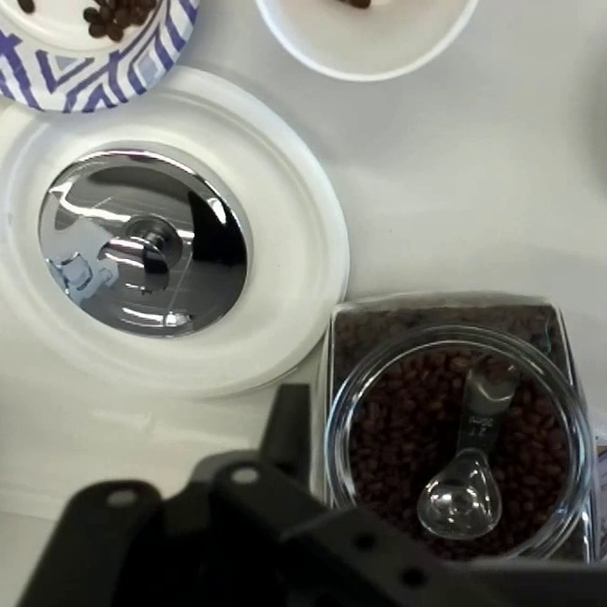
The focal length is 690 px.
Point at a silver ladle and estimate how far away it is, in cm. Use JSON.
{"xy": [458, 508], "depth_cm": 33.4}
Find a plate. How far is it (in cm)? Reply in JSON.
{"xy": [26, 54], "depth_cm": 35.6}
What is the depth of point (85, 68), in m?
0.361
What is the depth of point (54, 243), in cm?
42.1
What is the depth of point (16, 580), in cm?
55.2
